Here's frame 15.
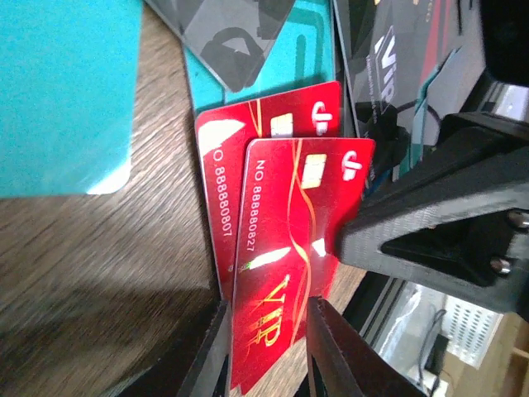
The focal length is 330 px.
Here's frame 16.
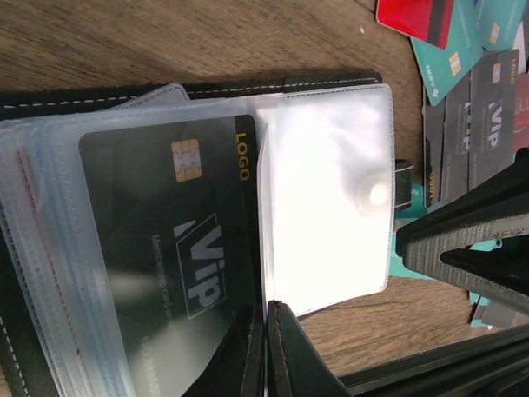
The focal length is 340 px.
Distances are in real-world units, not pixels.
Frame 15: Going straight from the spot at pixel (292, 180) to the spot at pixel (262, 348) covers 2.6 inches.
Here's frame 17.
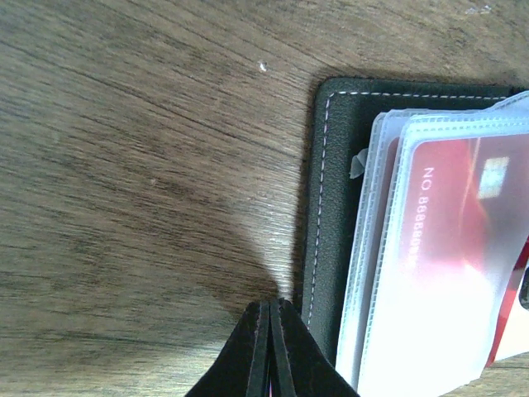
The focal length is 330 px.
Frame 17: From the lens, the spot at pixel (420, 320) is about 3.7 inches away.
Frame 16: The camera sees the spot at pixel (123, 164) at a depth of 3.3 inches.
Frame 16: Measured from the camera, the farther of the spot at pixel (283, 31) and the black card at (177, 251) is the spot at pixel (283, 31).
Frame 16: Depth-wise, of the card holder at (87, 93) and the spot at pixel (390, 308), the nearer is the card holder at (87, 93).
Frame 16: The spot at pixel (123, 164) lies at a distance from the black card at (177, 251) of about 1.2 inches.
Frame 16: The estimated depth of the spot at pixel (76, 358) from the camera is 3.7 inches.
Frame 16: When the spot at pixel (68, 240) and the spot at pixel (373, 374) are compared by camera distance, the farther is the spot at pixel (373, 374).
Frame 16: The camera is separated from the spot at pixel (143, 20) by 3.8 inches.
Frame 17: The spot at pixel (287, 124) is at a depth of 3.0 inches.
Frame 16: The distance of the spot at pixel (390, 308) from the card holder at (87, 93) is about 7.5 inches.
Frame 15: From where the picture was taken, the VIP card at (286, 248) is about 4.2 inches away.
